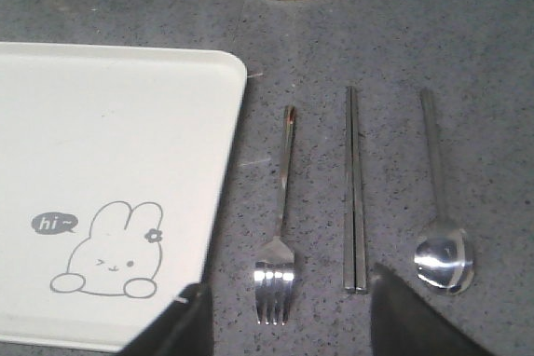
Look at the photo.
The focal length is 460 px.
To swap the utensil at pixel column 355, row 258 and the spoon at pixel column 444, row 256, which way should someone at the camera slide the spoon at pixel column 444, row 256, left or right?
left
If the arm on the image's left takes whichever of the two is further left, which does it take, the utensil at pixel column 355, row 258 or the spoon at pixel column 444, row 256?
the utensil
